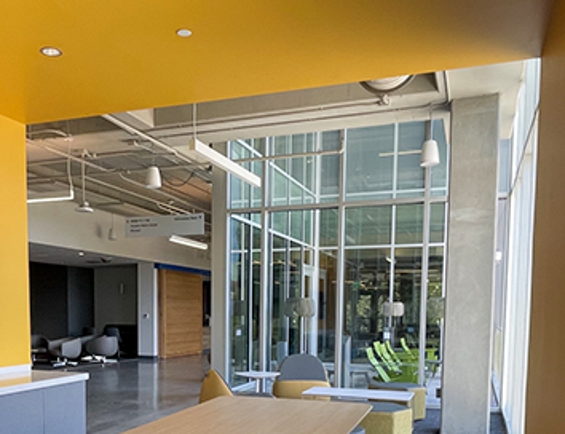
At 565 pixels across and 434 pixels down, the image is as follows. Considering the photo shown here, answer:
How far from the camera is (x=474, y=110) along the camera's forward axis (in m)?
7.17

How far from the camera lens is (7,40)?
11.6 ft

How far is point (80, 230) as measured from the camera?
12.9 m

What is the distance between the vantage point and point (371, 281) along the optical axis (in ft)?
29.1

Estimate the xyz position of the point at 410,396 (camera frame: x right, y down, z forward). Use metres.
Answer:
(1.22, 1.79, 5.90)

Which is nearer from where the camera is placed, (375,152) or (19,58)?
(19,58)

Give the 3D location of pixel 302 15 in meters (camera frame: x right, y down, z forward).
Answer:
(0.08, -1.13, 3.57)

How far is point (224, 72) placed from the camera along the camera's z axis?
440 centimetres

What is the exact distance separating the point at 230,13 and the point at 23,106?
2429 mm

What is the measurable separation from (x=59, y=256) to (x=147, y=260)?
2792 mm

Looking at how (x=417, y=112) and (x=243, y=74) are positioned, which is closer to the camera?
(x=243, y=74)

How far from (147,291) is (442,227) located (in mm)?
10525

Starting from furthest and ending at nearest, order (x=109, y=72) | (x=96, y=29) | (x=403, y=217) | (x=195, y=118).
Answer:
1. (x=403, y=217)
2. (x=195, y=118)
3. (x=109, y=72)
4. (x=96, y=29)

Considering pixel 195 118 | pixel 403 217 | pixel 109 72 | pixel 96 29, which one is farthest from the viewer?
pixel 403 217

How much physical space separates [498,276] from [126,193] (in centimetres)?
753

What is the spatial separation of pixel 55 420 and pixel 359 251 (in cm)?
547

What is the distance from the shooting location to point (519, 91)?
7296 mm

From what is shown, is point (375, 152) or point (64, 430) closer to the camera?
point (64, 430)

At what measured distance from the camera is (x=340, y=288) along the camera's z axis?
8.95 m

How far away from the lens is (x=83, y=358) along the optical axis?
1468 cm

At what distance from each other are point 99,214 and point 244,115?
787 centimetres

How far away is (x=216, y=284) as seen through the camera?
348 inches

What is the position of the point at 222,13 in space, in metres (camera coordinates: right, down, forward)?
(-0.37, -1.14, 3.45)
